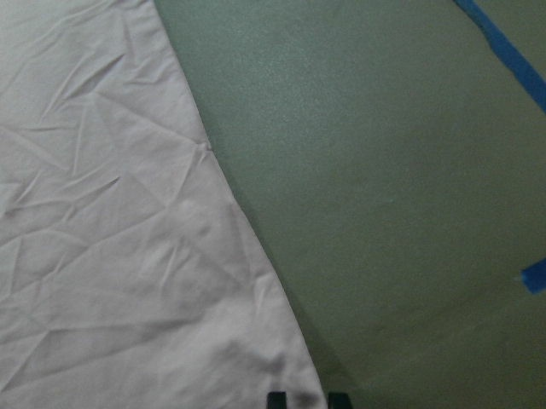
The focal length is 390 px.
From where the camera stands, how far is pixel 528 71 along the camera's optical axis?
0.619ft

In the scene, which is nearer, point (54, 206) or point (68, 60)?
point (54, 206)

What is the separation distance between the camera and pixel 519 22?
0.198 meters

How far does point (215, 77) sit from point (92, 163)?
0.078m

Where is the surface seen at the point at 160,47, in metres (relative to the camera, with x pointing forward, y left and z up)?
(0.221, 0.063, 0.088)

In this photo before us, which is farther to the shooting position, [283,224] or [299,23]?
[299,23]

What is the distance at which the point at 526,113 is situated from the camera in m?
0.182

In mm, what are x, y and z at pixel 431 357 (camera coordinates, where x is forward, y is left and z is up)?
(156, -62, -61)

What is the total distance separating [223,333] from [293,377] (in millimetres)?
34

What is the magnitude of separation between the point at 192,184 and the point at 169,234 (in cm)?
2.6

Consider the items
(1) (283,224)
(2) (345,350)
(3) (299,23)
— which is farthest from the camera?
(3) (299,23)

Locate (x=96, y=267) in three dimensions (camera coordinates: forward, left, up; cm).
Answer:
(18.5, 8.3, -3.0)

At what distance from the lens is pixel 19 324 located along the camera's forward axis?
0.594ft

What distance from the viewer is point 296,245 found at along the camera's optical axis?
0.177 meters

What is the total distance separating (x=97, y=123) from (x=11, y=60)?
0.076 m

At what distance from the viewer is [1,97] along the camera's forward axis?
223 millimetres

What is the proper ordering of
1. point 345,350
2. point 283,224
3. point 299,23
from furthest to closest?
point 299,23
point 283,224
point 345,350

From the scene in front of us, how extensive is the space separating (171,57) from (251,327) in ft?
0.493

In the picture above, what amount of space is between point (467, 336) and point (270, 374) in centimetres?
8.0

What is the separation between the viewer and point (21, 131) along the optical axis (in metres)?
0.214

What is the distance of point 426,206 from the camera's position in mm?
175

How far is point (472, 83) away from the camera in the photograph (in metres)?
0.191
